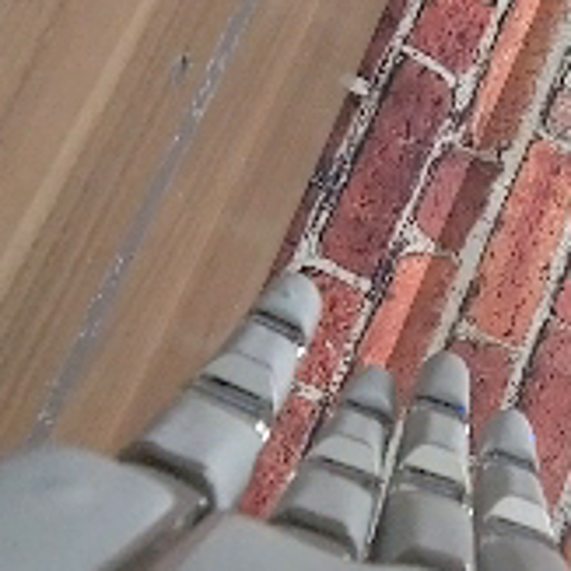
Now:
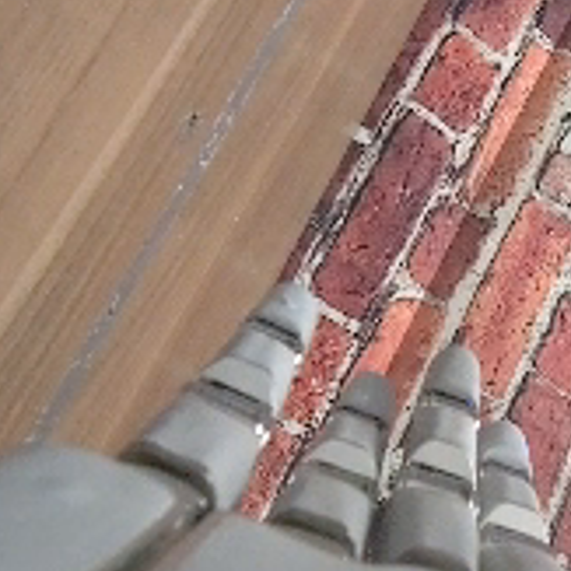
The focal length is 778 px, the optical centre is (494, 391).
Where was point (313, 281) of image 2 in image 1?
[320, 243]
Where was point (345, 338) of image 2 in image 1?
[356, 297]
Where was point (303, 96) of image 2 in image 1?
[294, 41]
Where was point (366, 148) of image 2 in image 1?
[363, 100]
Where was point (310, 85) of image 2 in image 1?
[300, 30]
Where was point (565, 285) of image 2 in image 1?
out of view
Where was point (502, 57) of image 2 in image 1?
out of view
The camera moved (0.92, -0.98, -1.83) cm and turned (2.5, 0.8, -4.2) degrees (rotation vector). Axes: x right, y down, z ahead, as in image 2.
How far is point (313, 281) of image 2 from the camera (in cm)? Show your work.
Match in image 1: (320, 243)
Lens distortion: small, but non-square pixels can throw off triangulation
Depth by eye ≈ 66.1 cm
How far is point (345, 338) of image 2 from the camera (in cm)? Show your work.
Match in image 1: (356, 297)
Lens distortion: small, but non-square pixels can throw off triangulation
Depth by eye ≈ 65.9 cm
